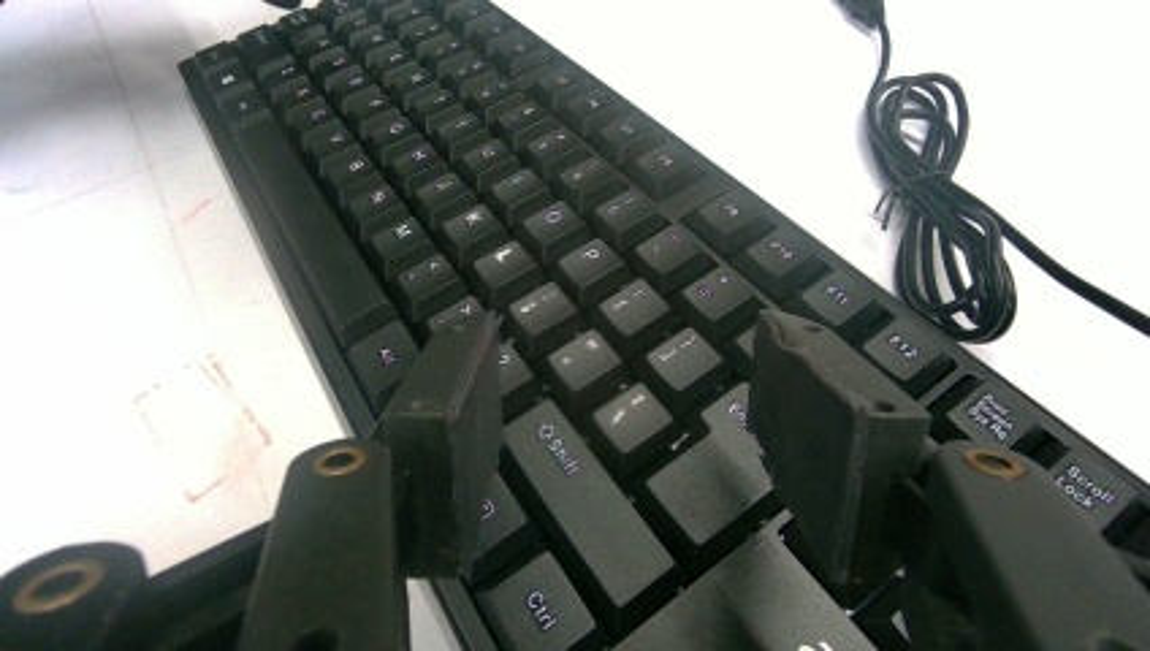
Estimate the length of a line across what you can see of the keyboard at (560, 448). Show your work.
Real size ≈ 13.1 cm
Edge pixels: (443, 606), (751, 193)
Apparent size = √((751 − 443)² + (606 − 193)²) = 515 px
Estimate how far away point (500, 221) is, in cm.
17.7
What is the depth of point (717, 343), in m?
0.14
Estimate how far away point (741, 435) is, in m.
0.13
